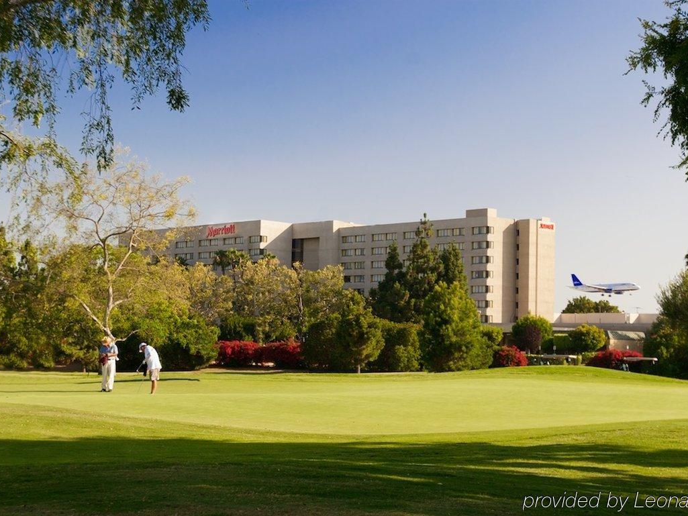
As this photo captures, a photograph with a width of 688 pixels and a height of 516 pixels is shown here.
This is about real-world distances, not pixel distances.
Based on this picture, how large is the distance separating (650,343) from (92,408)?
66013 millimetres

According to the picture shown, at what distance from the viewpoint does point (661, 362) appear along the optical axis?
74.5 m

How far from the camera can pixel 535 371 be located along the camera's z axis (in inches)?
1962

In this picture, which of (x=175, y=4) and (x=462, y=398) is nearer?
(x=175, y=4)

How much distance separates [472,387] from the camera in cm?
3534

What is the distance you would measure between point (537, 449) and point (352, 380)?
97.8 feet

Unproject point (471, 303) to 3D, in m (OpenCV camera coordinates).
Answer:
(10.25, 3.67, 68.05)

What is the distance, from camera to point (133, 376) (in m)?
46.7

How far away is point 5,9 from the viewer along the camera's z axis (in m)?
15.0

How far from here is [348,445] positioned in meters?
16.5

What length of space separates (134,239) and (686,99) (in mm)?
46756

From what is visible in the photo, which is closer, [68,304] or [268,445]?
[268,445]

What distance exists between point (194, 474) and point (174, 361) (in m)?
58.6

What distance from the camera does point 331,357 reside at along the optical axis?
65.6 meters

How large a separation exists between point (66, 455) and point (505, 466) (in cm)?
756

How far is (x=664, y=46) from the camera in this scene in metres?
15.3

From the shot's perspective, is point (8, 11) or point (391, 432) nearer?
point (8, 11)

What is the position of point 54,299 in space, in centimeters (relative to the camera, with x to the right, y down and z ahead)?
(-1989, 285, 5794)

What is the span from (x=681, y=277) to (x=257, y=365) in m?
37.5

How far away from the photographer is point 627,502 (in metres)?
9.77

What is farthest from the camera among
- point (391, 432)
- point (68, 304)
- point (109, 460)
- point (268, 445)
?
point (68, 304)

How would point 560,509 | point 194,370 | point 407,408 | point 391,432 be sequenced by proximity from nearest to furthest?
point 560,509
point 391,432
point 407,408
point 194,370

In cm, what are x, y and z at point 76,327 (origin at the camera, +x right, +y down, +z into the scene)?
(-1891, 493, 5966)
